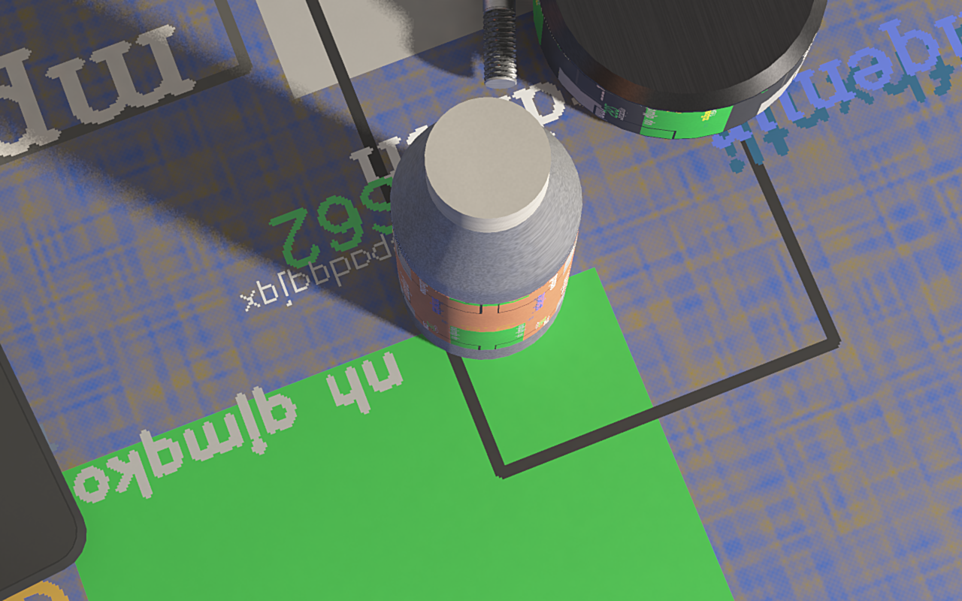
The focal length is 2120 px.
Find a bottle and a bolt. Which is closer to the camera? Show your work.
Bottle: pixel (485, 228), depth: about 50.7 cm
Bolt: pixel (499, 43), depth: about 62.5 cm
Comparison: 50.7 < 62.5
Closer: bottle
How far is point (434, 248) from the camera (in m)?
0.525
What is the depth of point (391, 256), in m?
0.624
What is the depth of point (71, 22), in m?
0.639
